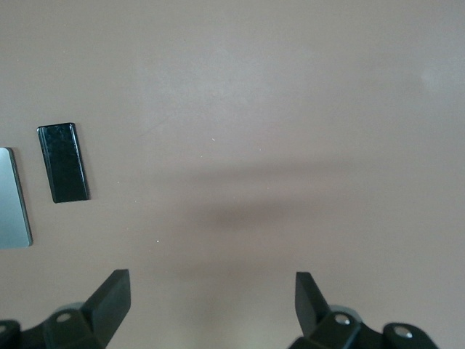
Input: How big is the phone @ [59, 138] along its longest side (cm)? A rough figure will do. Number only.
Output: 16
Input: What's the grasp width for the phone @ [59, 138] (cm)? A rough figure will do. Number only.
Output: 8
